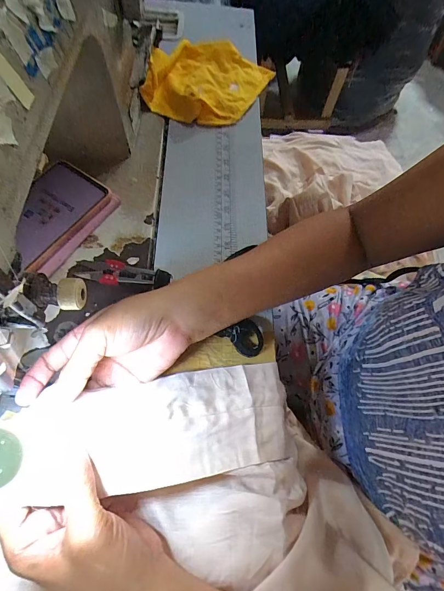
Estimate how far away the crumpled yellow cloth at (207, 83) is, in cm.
47.5
